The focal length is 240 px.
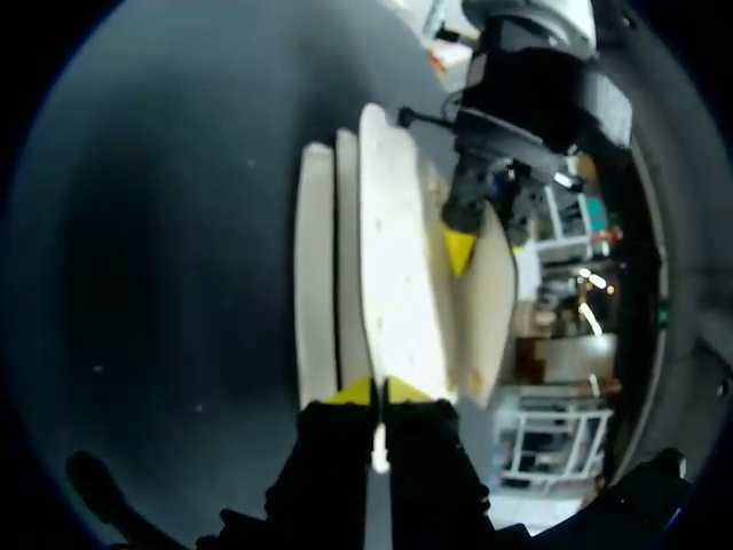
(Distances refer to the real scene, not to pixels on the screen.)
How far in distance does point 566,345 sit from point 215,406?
439.0 cm

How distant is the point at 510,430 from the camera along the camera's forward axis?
8.980ft

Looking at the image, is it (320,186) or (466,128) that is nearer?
(466,128)

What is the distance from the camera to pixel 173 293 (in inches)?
3.10

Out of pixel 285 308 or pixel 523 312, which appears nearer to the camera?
pixel 285 308

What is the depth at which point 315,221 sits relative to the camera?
0.465ft

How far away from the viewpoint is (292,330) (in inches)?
5.00

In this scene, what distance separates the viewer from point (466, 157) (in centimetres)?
13.3

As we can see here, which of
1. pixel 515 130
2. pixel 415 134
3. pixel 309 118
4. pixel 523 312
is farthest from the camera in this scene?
pixel 523 312

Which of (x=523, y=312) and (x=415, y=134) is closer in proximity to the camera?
(x=415, y=134)

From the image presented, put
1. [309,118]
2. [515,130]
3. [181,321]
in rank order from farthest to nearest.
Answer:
[309,118] → [515,130] → [181,321]

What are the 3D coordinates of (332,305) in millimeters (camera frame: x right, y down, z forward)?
(-27, 12, 142)

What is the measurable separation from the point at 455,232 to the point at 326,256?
0.296 feet

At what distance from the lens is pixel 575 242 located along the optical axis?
1841 mm

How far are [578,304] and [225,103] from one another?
422.7cm

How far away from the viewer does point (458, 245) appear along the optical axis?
170 mm

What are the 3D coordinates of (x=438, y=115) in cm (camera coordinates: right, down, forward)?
(11.5, -32.2, 37.2)

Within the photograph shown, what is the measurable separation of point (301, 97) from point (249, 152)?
75 millimetres

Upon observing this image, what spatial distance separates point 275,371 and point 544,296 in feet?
13.597

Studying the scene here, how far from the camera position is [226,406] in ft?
0.295

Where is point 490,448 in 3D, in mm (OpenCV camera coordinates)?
(281, 407, 458)

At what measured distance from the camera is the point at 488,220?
5.98 inches
